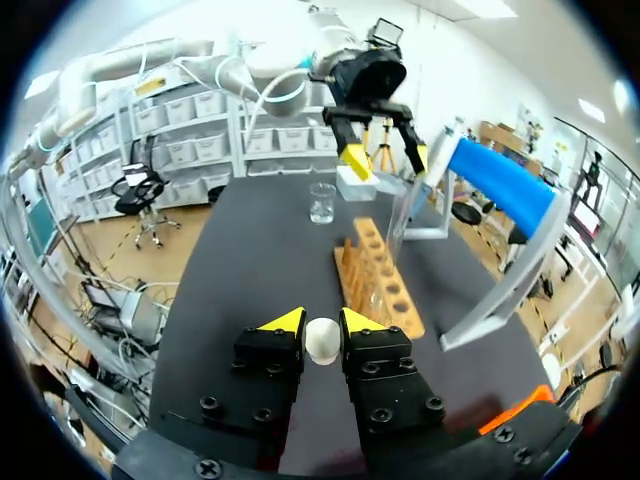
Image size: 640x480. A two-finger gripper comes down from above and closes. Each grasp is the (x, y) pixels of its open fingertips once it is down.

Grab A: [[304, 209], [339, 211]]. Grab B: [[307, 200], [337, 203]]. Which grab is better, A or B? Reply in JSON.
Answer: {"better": "B", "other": "slips"}

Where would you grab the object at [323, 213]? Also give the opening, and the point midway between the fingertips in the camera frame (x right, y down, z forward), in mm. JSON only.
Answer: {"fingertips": [[306, 199], [338, 200]], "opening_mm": 80, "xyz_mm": [-4, -81, 512]}

